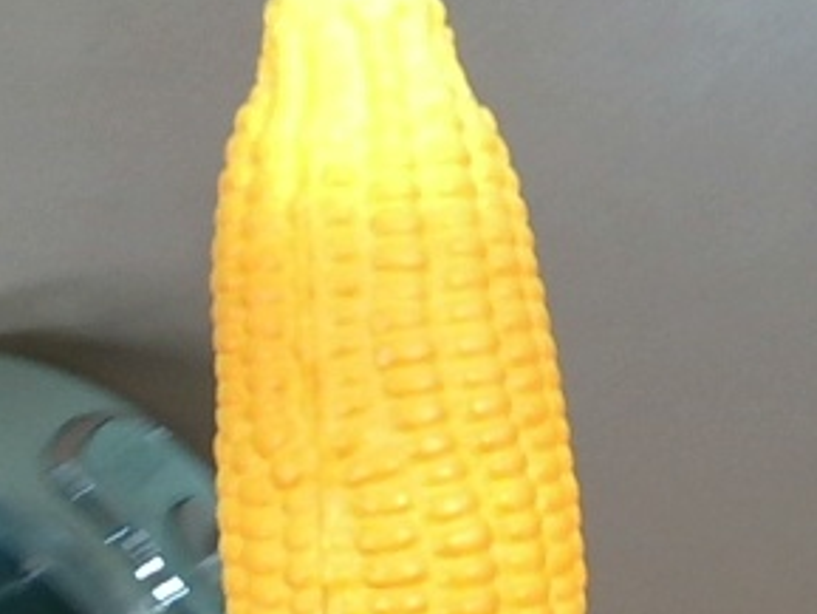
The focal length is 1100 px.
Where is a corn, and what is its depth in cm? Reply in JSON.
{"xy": [397, 485], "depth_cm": 12.0}
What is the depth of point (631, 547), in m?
0.47
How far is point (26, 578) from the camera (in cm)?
39.1
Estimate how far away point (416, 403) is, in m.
0.12
